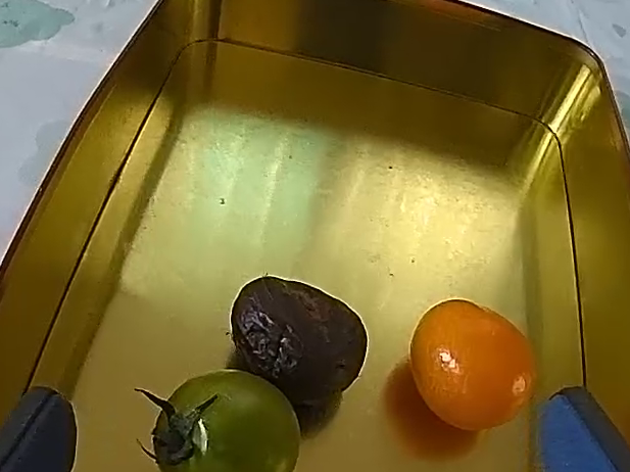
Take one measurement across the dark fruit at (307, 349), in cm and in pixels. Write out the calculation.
Actual span: about 4.0 cm
Endpoints: (243, 286), (346, 388)
Span in pixels = sqrt((346 - 243)^2 + (388 - 286)^2) = 145 px
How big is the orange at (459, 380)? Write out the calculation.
Actual span: about 3.4 cm
Endpoints: (434, 414), (506, 319)
Span in pixels = sqrt((506 - 434)^2 + (414 - 319)^2) = 119 px
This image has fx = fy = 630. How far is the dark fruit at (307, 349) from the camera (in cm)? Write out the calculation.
Distance from the camera = focal length * actual span / span in pixels = 630 * 4.0 / 145 = 17.4 cm
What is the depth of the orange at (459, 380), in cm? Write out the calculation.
Distance from the camera = focal length * actual span / span in pixels = 630 * 3.4 / 119 = 18.0 cm
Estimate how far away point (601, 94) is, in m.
0.227
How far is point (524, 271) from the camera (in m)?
0.226
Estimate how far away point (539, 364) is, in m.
0.203
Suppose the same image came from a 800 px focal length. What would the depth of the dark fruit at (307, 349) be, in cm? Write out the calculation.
Distance from the camera = focal length * actual span / span in pixels = 800 * 4.0 / 145 = 22.1 cm
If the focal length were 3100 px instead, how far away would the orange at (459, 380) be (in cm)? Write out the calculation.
Distance from the camera = focal length * actual span / span in pixels = 3100 * 3.4 / 119 = 88.6 cm
